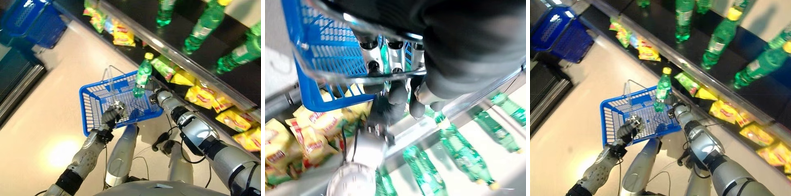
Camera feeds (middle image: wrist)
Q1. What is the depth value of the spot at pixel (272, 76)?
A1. Estimated at 60.8 centimetres.

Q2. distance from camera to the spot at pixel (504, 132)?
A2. That's 55.8 centimetres.

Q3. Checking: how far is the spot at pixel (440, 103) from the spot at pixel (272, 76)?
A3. 81.7 centimetres

